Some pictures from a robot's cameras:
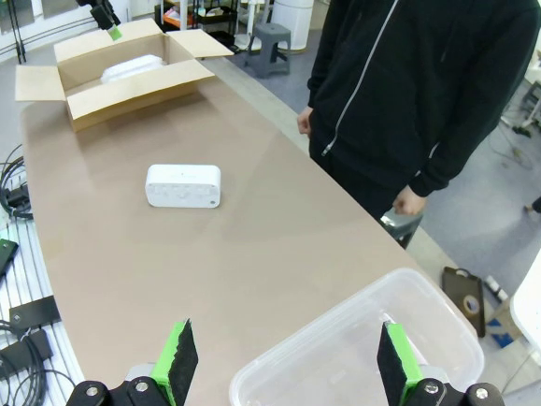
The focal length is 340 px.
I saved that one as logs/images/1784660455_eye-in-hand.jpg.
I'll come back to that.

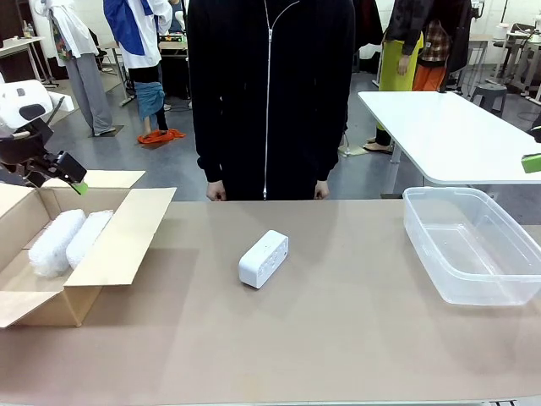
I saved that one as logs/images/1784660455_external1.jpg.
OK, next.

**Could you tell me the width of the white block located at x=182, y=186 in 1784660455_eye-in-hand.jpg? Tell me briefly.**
The breadth of the white block located at x=182, y=186 in 1784660455_eye-in-hand.jpg is about 3.2 inches.

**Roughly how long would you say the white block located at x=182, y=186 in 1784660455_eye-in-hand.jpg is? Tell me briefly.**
A ruler laid along the white block located at x=182, y=186 in 1784660455_eye-in-hand.jpg would read about 5.4 inches.

